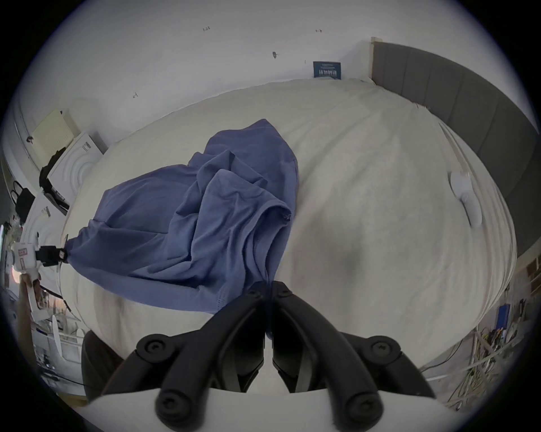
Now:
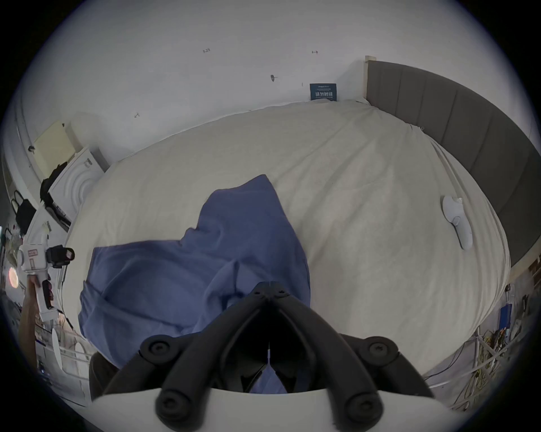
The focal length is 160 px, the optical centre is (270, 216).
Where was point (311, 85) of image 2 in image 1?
[314, 63]
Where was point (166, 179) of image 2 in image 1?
[162, 150]
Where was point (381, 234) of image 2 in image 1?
[387, 198]
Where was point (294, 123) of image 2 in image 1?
[295, 95]
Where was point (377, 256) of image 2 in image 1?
[383, 220]
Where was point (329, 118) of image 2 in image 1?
[332, 92]
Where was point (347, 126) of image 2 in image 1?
[350, 100]
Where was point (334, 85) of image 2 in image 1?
[338, 64]
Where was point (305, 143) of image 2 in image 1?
[306, 112]
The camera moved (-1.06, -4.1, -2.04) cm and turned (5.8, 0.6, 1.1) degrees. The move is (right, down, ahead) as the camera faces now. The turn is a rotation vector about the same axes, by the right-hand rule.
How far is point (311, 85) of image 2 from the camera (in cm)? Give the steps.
Same point in image 1: (314, 63)
Lens distortion: too large to triangulate
Depth ≈ 75.1 cm
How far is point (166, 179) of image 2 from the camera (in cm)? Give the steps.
Same point in image 1: (162, 150)
Lens distortion: too large to triangulate
Depth ≈ 44.7 cm
